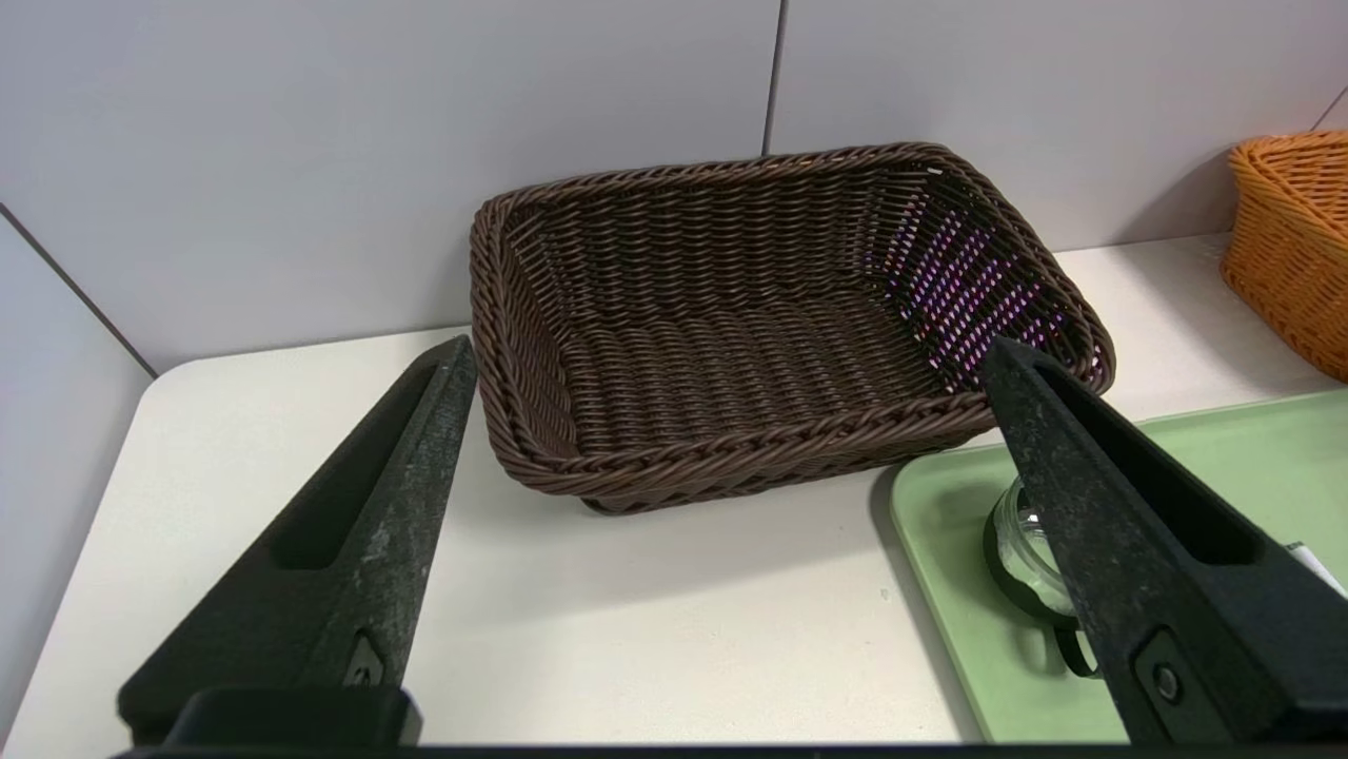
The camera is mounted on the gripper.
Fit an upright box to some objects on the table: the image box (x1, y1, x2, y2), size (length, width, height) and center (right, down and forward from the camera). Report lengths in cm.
1. dark brown wicker basket: [471, 143, 1113, 513], [29.4, 19.5, 10.5], [5.1, -1.5, 38.0] cm

